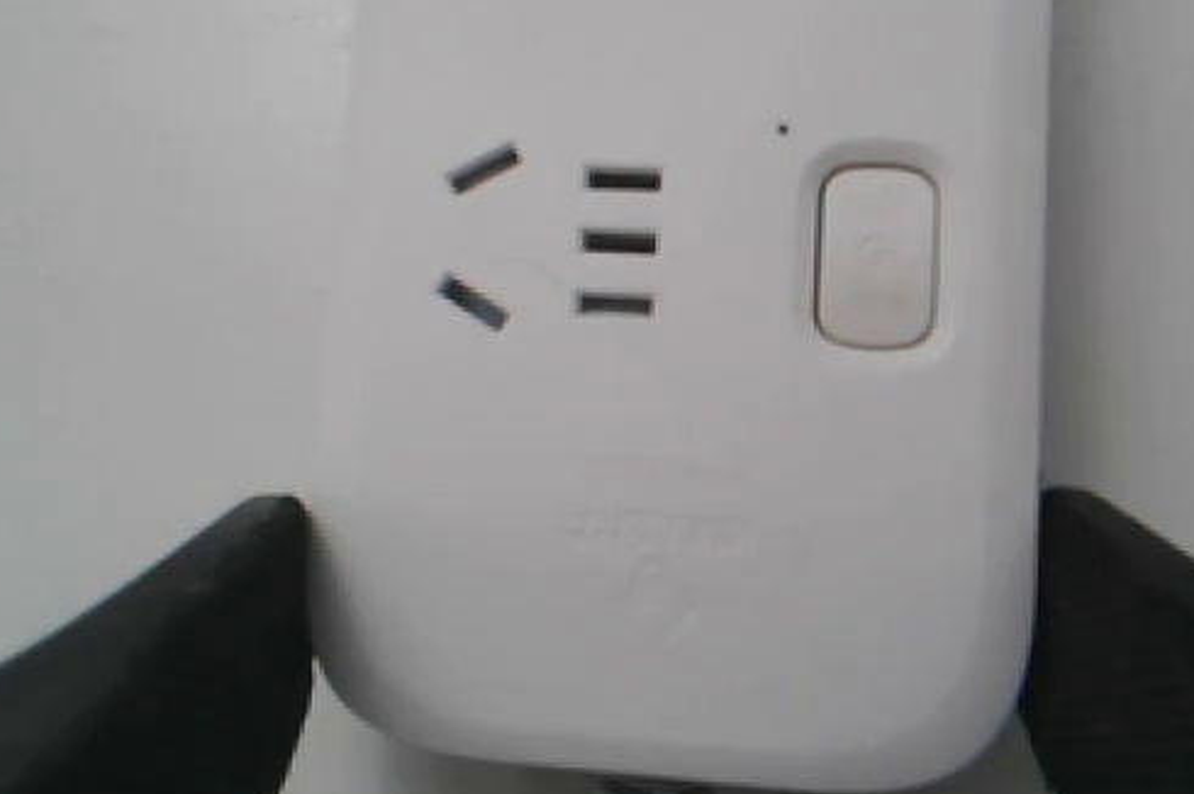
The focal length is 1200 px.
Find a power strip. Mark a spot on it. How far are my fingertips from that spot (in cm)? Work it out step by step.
Where the fingertips would meet: at (674, 629), depth ≈ 12.0 cm
Power strip: at (676, 490), depth ≈ 11.1 cm
Ahead = object depth − fingertip depth = 11.1 − 12.0 = -0.9 cm
Right of the fingertips ≈ 0.0 cm
Down from the fingertips ≈ -1.5 cm
Straight-line distance = √(ahead² + right² + down²) = √((-0.9)² + 0.0² + (-1.5)²) = 1.7 cm
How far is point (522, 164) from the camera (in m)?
0.119
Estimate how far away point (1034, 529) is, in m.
0.108
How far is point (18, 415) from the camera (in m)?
0.148
